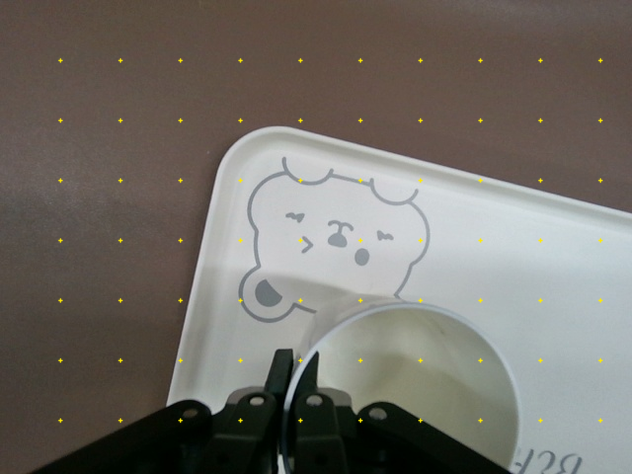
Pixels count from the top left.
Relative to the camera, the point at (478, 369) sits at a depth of 157 mm.
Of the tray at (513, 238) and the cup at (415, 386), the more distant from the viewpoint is the tray.
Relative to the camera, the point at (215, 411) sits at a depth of 206 mm.
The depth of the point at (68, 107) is 202 mm.
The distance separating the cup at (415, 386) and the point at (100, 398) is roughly 167 mm.
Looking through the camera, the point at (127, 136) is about 205 mm away.
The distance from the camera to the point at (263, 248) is 209 mm.
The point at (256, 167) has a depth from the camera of 208 mm.
